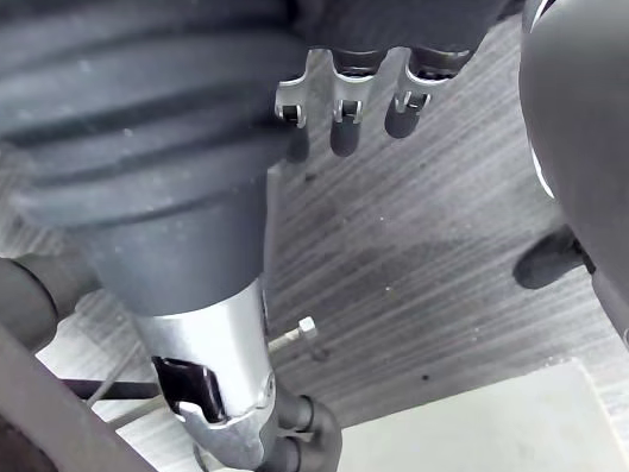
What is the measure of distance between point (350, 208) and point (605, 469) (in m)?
0.54

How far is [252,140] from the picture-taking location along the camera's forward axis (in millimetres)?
56

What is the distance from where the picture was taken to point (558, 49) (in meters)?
0.09

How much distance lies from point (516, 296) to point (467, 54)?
64.1 cm

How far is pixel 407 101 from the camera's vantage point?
15.4 cm

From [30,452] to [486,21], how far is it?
0.692ft

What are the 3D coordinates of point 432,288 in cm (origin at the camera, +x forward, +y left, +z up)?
(68.0, -21.9, -9.8)

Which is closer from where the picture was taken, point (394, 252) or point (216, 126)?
point (216, 126)

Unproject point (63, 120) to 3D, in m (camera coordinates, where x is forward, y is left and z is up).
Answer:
(0.042, 0.030, 0.014)

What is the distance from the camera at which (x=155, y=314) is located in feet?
0.20

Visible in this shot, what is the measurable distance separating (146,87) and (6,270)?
0.942 ft

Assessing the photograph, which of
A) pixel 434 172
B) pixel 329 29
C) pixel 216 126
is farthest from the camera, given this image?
pixel 434 172

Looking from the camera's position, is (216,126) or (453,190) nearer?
(216,126)

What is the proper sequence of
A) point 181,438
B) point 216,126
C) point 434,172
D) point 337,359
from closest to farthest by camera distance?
point 216,126
point 434,172
point 337,359
point 181,438

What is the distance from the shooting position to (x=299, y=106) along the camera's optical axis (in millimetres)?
141

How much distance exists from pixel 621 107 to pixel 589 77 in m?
0.01

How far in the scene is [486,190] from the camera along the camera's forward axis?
59.3 cm

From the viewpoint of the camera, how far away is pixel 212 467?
3.585ft

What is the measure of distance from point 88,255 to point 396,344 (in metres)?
0.76

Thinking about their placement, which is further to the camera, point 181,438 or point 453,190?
point 181,438

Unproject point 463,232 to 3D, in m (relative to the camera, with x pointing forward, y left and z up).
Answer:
(0.627, -0.252, 0.006)

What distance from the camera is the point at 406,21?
83mm

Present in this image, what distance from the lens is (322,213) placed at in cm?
68.4
